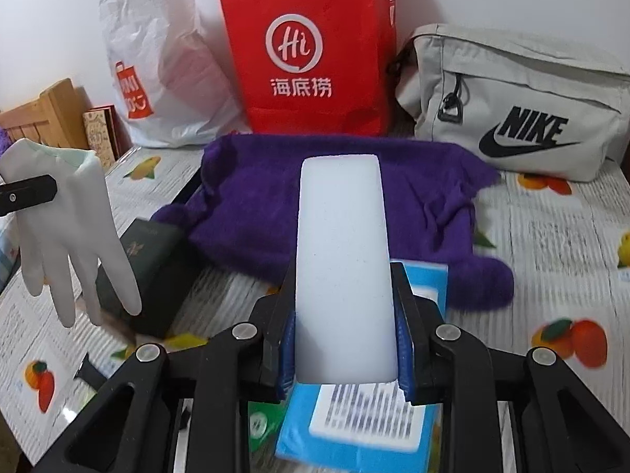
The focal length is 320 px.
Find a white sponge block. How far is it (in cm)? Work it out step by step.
Position in the image: (344, 280)
Opposite edges: (296, 271), (389, 268)
Apparent span = sqrt((389 - 296)^2 + (271 - 268)^2) = 93 px
Real span: about 2.9 cm
Depth = focal length * real span / apparent span = 320 * 2.9 / 93 = 10.0 cm
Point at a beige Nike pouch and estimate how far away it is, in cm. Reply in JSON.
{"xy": [532, 103], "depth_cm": 33.9}
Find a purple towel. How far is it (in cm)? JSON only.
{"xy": [239, 219], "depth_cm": 36.2}
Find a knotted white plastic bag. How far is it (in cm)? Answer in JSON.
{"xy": [176, 98], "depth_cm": 42.7}
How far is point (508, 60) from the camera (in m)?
0.34
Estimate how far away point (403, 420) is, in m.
0.15
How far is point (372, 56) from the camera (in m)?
0.38
